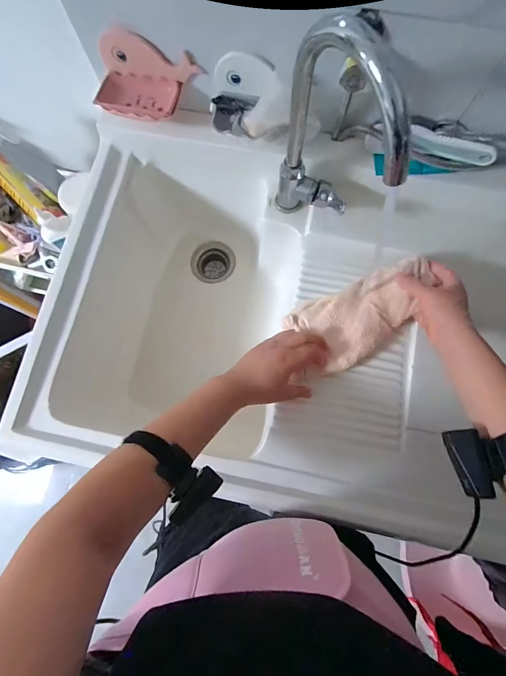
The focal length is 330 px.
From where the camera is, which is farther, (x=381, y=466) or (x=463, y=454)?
(x=381, y=466)

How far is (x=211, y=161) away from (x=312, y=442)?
0.554 meters

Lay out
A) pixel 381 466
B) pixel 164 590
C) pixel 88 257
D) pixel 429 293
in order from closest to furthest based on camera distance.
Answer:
1. pixel 164 590
2. pixel 429 293
3. pixel 381 466
4. pixel 88 257

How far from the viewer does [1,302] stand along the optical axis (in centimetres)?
96.8

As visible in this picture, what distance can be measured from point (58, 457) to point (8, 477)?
52.82 inches

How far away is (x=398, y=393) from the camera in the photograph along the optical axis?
515 mm

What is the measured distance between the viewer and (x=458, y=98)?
0.483m

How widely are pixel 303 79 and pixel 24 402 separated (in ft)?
1.947

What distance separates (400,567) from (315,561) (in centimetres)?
115.0

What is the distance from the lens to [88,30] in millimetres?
490

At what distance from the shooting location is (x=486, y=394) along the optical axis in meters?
0.370

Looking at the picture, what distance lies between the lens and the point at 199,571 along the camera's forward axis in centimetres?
36.2

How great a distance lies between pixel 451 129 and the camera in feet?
1.654

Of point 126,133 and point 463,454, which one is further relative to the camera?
point 126,133

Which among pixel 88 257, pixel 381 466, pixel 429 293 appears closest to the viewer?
pixel 429 293

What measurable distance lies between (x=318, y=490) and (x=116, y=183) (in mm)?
642

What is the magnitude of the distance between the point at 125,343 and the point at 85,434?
22.5 cm

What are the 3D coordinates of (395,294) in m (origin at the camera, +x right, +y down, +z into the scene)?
(0.225, -0.067, 0.511)

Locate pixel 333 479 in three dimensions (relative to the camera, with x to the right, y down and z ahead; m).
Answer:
(0.125, 0.221, 0.507)

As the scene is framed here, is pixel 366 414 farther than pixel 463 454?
Yes

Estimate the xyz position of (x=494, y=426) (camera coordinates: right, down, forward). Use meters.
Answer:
(0.268, 0.097, 0.360)

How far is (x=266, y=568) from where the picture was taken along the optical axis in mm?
338

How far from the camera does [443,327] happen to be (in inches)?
16.63
